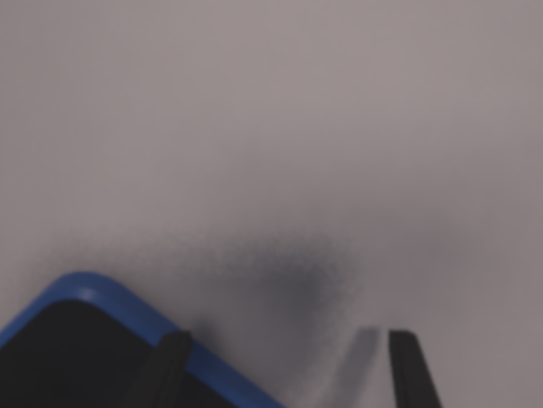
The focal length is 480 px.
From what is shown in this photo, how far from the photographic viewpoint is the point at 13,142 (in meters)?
0.102

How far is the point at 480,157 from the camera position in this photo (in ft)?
0.305

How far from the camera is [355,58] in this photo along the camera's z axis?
0.085 m

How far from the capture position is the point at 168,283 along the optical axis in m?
0.117

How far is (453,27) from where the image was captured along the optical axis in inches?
3.16

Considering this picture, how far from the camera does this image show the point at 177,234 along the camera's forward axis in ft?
0.360

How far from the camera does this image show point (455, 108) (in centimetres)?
8.8

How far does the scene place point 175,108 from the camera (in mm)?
94

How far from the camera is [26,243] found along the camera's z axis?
114 millimetres
